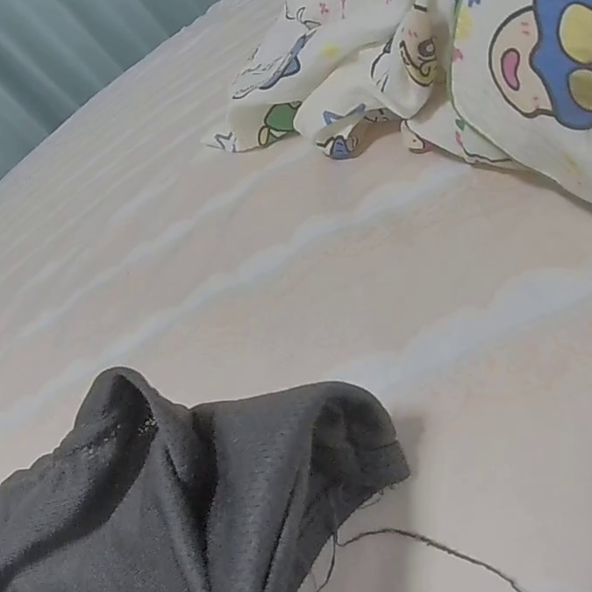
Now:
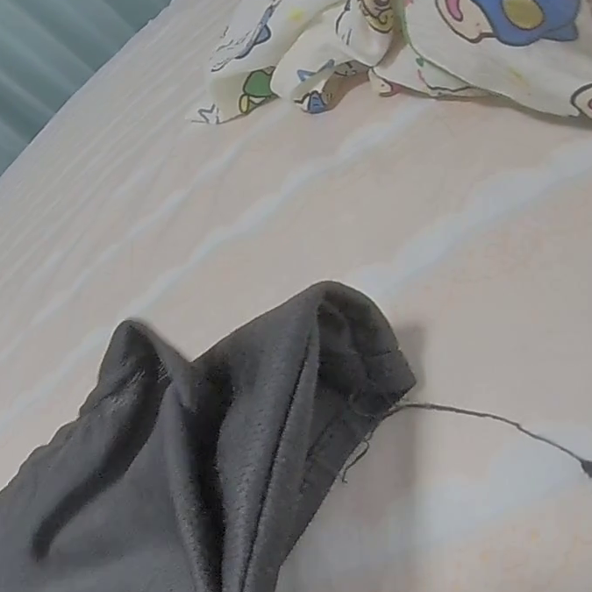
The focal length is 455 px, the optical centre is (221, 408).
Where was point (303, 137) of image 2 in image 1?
[322, 185]
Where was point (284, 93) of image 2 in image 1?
[307, 133]
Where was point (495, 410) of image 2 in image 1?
[492, 555]
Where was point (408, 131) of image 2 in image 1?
[437, 199]
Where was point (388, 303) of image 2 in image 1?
[393, 399]
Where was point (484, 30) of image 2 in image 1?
[542, 105]
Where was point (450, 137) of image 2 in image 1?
[483, 214]
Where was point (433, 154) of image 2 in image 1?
[462, 232]
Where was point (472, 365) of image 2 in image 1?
[474, 497]
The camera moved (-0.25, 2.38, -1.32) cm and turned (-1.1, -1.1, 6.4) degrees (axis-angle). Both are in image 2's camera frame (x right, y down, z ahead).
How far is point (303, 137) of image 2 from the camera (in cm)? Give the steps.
Match in image 1: (322, 185)
Lens distortion: too large to triangulate
Depth ≈ 20.5 cm
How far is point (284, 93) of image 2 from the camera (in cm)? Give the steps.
Match in image 1: (307, 133)
Lens distortion: too large to triangulate
Depth ≈ 20.5 cm
